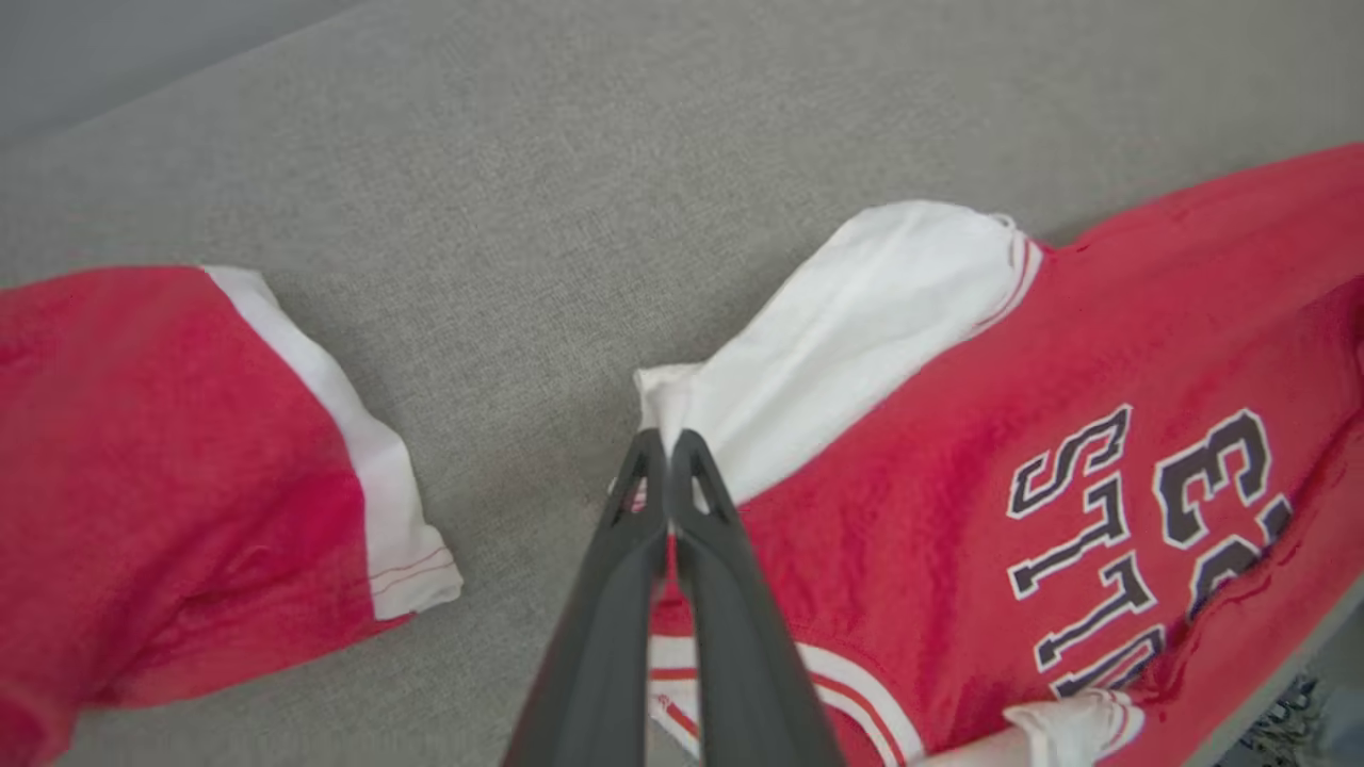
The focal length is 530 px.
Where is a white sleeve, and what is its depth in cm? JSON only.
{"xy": [853, 320], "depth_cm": 14.4}
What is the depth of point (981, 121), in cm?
22.3
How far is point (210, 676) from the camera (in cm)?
13.7
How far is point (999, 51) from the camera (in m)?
0.231
